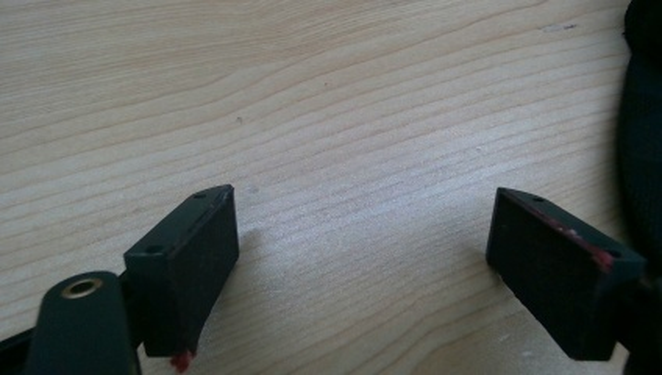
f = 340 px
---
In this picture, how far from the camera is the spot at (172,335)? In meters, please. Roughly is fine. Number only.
0.09
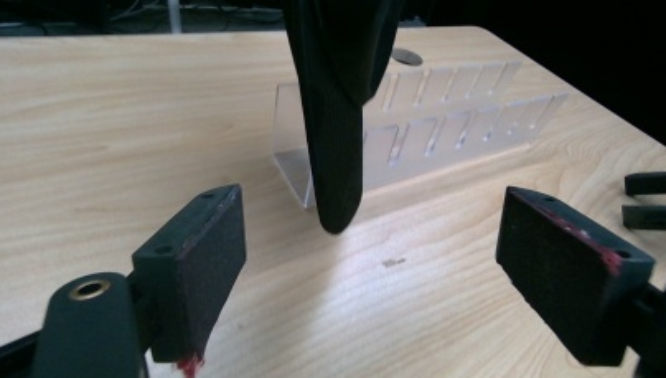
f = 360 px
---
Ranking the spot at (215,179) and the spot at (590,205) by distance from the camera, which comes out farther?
spot at (590,205)
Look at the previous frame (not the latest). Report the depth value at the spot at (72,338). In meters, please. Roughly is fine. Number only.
0.06
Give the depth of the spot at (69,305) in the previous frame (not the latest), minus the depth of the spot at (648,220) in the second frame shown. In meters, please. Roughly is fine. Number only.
-0.29
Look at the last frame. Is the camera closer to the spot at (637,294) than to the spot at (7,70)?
yes
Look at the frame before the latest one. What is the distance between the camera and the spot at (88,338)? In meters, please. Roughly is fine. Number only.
0.06
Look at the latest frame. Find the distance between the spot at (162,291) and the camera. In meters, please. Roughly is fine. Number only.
0.07
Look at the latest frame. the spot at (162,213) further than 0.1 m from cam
yes
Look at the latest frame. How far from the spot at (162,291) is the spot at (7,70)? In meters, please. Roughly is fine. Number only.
0.38
